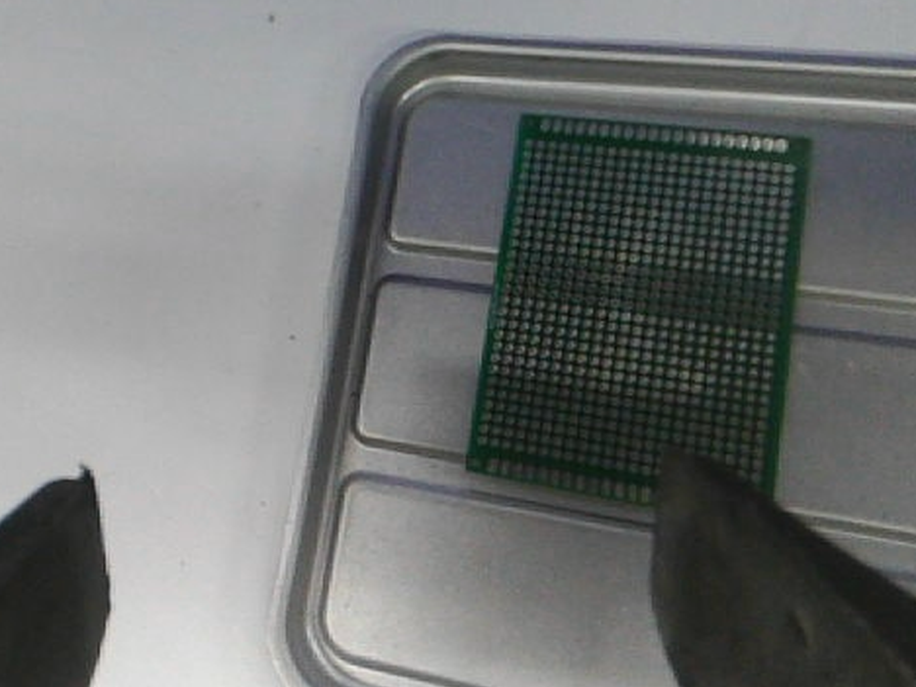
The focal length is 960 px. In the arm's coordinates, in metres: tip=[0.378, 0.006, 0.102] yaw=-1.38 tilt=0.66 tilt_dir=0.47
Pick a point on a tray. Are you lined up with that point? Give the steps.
Tray: at (464, 611)
Going straight down, the gripper lands at: (474, 538)
Offset right in the image ≈ -0.003 m
Offset up in the image ≈ -0.015 m
Image right, in the arm's axes = (cos(yaw), sin(yaw)) = (cos(-1.38), sin(-1.38)) = (0.190, -0.982)
Image up, in the arm's axes = (-sin(yaw), cos(yaw)) = (0.982, 0.190)
Move = offset right × image right + offset up × image up = -0.003 × (0.190, -0.982) + (-0.015) × (0.982, 0.190) = (-0.015, 0.000) m
New position = tip + move = (0.378, 0.006) + (-0.015, 0.000) = (0.363, 0.006) m
Length of the move = √((-0.015)² + 0.000²) = 0.015 m
Lined up (within 0.02 m)? 0.015 < 0.02, so yes
